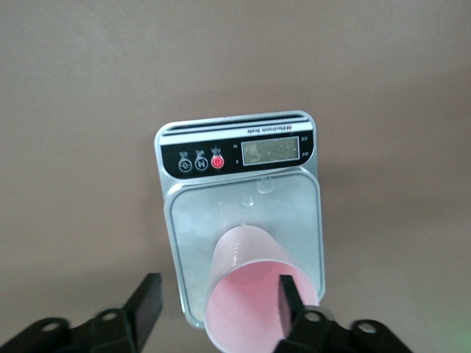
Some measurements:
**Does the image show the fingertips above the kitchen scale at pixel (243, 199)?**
no

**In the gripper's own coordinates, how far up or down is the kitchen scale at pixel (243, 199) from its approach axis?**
up 3.6 centimeters

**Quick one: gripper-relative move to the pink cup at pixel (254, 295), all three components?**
right 2.3 centimeters, then down 3.6 centimeters, then forward 6.1 centimeters

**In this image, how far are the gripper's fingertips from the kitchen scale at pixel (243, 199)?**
about 10.3 centimeters

